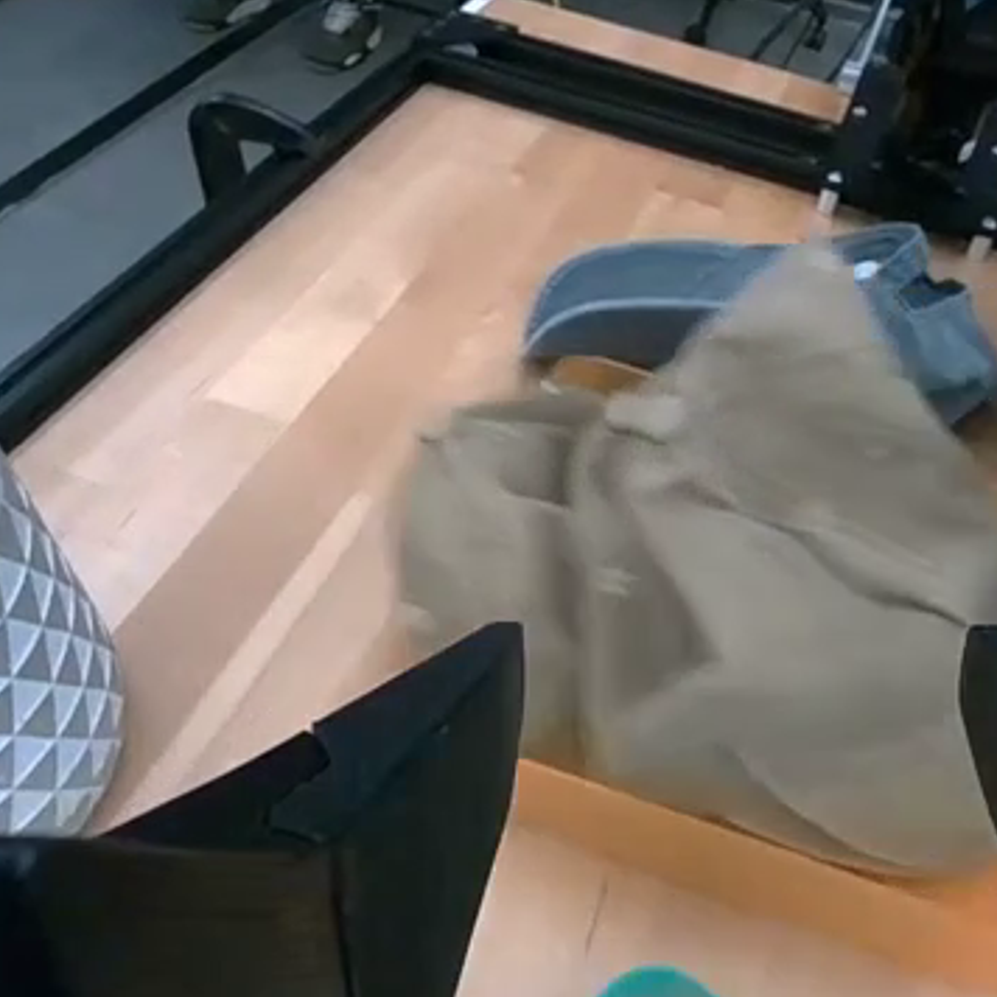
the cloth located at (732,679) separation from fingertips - 0.16 m
